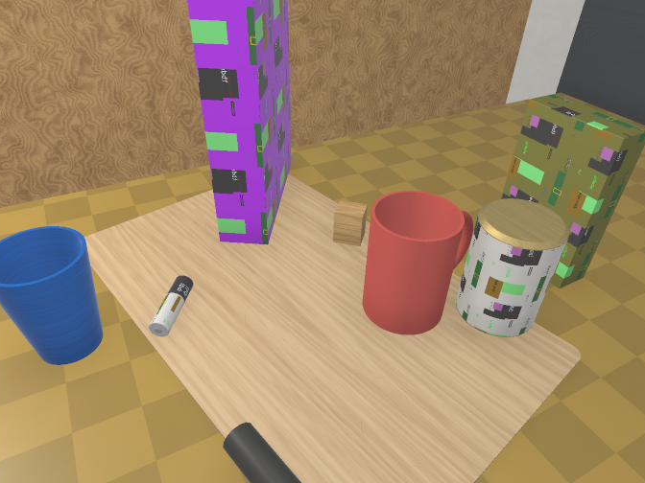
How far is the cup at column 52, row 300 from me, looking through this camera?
Depth: 0.360 meters.
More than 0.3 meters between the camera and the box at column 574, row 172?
yes
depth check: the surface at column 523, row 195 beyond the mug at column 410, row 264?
yes
